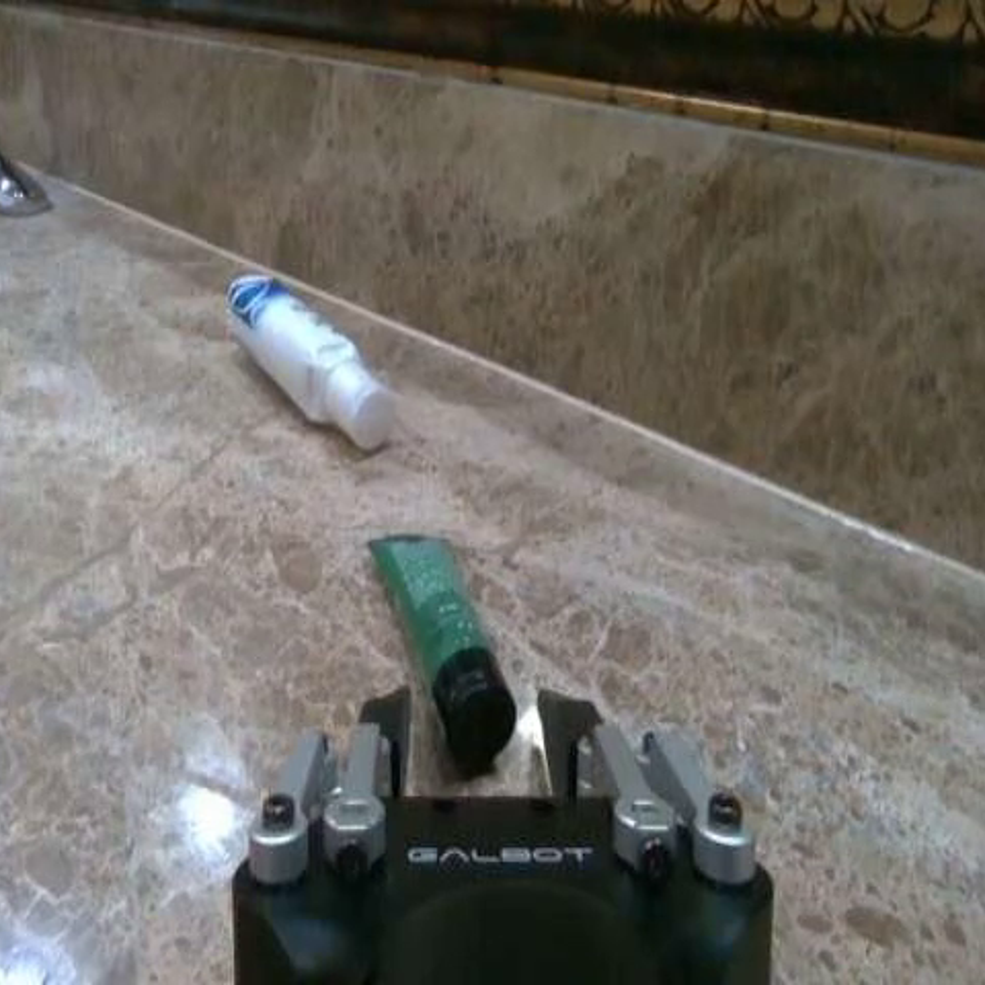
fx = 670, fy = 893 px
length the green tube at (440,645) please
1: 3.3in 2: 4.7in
1: 3.3in
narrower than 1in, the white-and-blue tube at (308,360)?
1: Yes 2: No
2: No
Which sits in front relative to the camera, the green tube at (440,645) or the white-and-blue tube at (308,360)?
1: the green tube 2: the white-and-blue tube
1: the green tube
